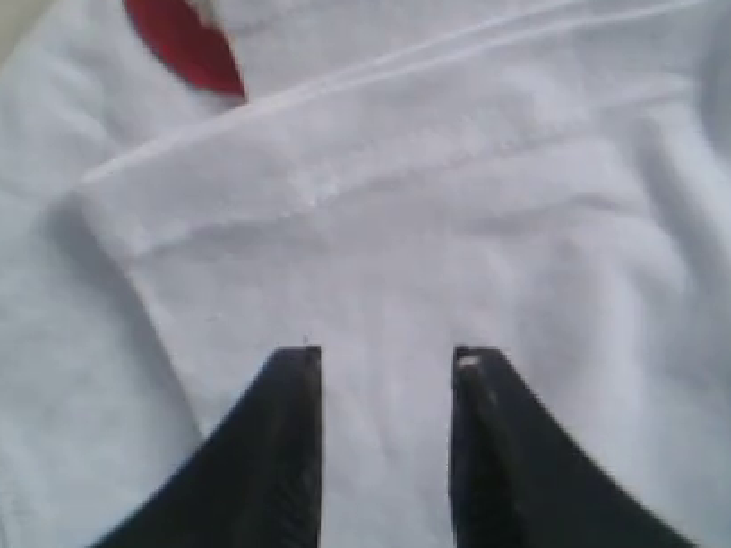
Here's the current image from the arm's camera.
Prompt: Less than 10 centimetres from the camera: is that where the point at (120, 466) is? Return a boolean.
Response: false

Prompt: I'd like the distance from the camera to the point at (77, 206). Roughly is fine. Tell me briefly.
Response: 19 centimetres.

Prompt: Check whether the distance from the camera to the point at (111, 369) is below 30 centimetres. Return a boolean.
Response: true

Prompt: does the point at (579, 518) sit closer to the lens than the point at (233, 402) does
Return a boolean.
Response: true

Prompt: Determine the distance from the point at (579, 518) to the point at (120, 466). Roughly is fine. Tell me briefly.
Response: 14 centimetres or so.

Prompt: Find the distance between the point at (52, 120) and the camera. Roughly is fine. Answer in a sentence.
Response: It's roughly 19 centimetres from the lens.

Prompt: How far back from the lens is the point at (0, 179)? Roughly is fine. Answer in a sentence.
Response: The camera is 19 centimetres from the point at (0, 179).

